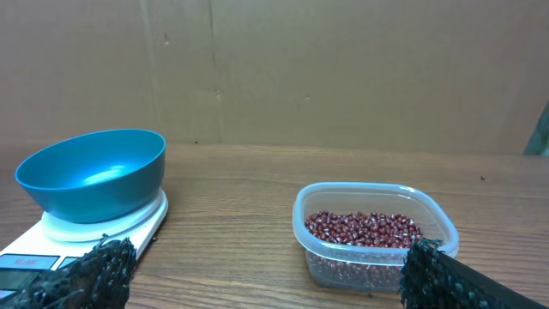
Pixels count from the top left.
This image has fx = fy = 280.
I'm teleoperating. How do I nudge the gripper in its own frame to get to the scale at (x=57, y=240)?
You'd move 25.0 centimetres left, 15.4 centimetres down and 17.5 centimetres forward.

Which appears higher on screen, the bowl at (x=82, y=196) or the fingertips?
In the frame, the bowl at (x=82, y=196) appears higher than the fingertips.

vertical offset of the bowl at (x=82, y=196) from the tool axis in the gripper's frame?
The up/down move of the end effector in its own frame that lines it up with the bowl at (x=82, y=196) is 9.2 centimetres down.

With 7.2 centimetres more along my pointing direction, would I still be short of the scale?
Yes

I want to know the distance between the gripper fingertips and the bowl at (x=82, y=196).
Looks like 28.3 centimetres.

